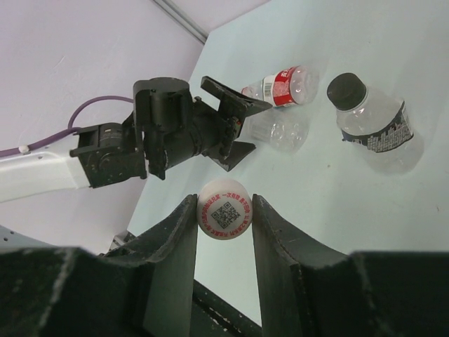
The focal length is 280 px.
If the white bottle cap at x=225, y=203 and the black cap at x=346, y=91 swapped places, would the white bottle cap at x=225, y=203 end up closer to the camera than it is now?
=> No
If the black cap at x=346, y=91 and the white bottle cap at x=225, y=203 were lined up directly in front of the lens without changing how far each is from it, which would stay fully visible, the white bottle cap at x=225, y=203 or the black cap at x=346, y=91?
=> The white bottle cap
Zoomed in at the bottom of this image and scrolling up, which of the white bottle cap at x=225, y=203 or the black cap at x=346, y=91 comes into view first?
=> The white bottle cap
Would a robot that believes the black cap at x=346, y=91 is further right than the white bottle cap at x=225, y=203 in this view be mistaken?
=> No
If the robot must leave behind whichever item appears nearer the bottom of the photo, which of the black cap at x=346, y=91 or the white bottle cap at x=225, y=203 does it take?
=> The black cap
